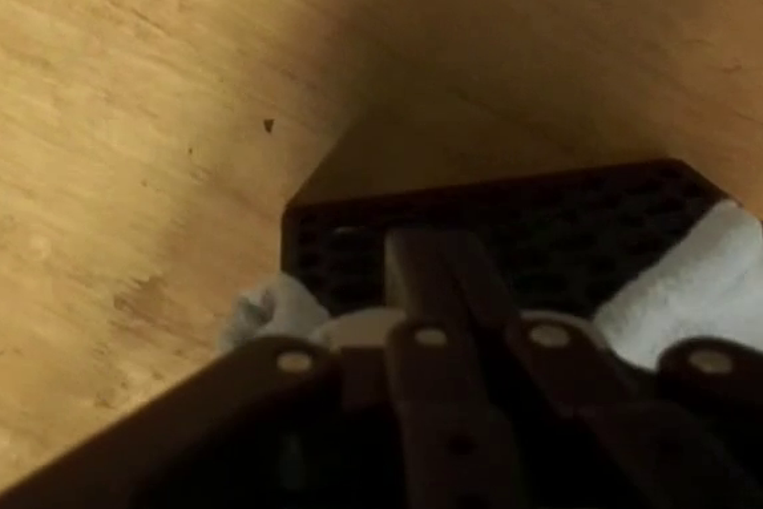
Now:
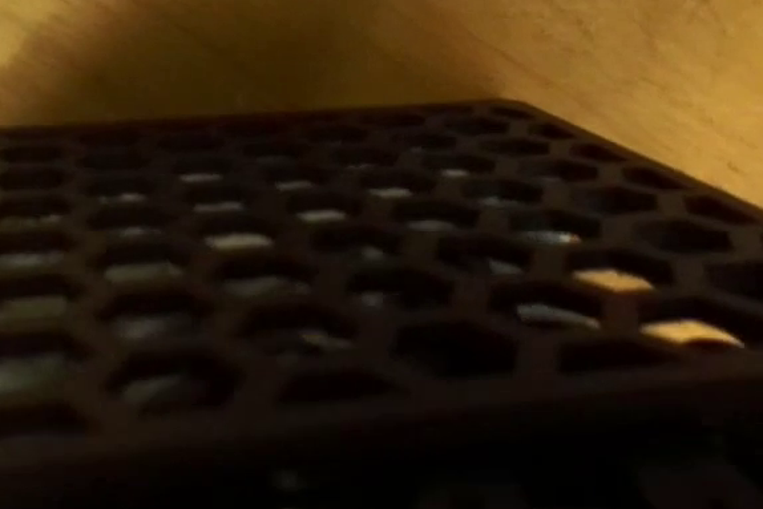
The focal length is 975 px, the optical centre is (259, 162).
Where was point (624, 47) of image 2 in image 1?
out of view
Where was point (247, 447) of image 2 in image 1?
on the gripper
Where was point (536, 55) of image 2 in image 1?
out of view
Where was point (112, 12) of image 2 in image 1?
[466, 114]
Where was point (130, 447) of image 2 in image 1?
on the gripper
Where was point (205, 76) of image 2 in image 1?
[528, 149]
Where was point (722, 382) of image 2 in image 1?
on the gripper
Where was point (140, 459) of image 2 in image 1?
on the gripper
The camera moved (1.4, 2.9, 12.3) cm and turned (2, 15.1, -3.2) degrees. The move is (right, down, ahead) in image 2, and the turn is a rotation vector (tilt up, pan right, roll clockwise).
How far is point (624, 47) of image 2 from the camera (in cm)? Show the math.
Same point in image 1: out of view, so can't triangulate
Depth by eye ≈ 23.6 cm
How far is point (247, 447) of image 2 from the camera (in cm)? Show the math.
Same point in image 1: it moves with the camera, so can't triangulate
Depth by eye ≈ 8.8 cm
